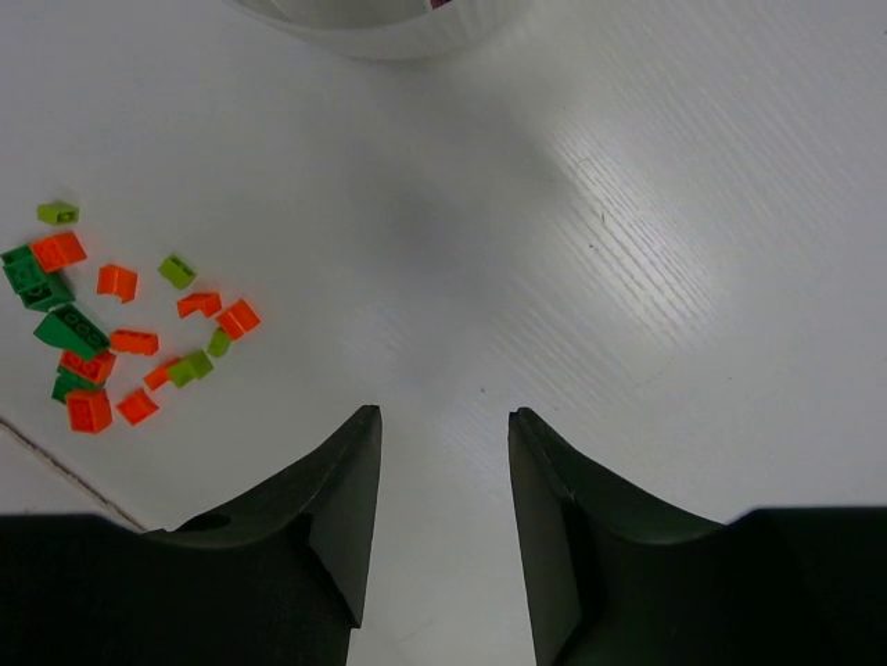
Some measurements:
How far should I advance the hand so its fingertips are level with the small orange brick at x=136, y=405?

0.099 meters

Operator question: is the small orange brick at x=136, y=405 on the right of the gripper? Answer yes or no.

no

